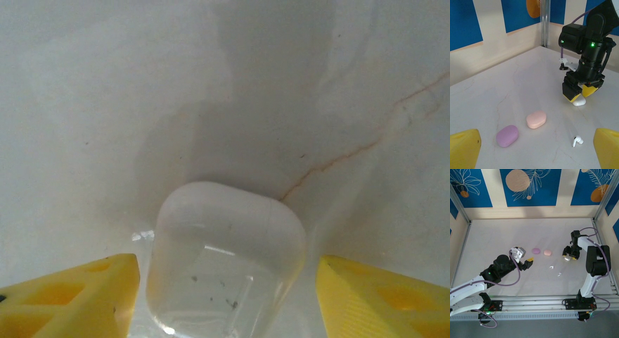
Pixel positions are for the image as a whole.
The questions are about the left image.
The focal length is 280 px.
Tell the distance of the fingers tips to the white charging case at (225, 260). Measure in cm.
about 2.8 cm

